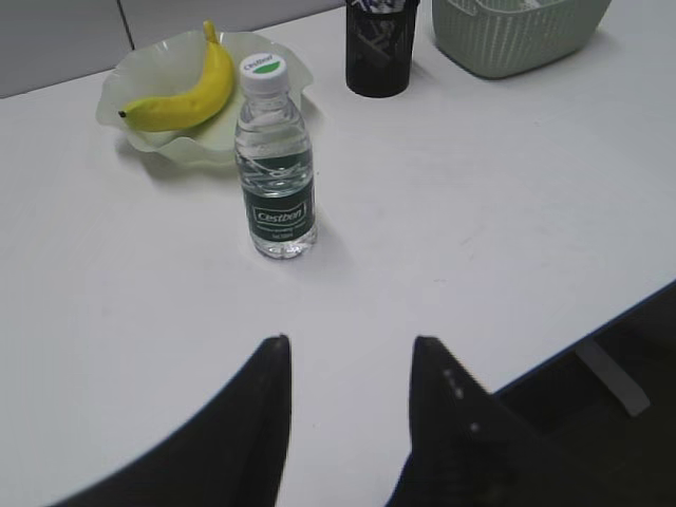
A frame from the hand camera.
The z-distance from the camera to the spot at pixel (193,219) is 481mm.
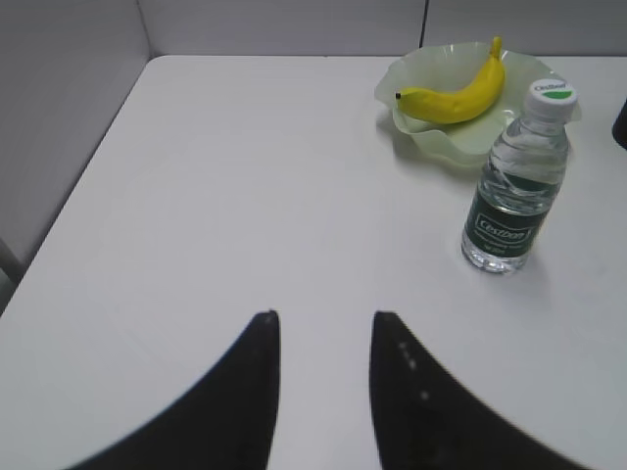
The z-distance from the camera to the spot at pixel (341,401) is 357mm.
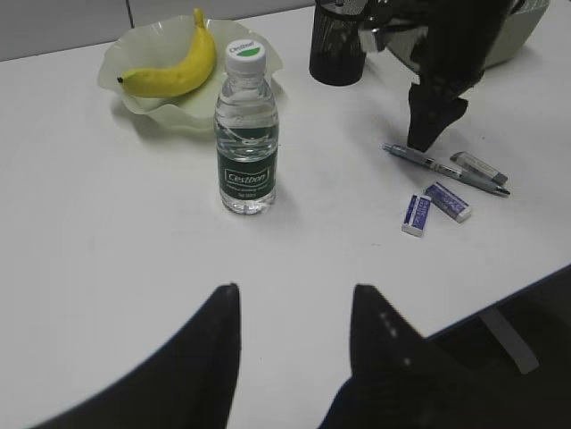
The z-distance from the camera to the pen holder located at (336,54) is 575mm.
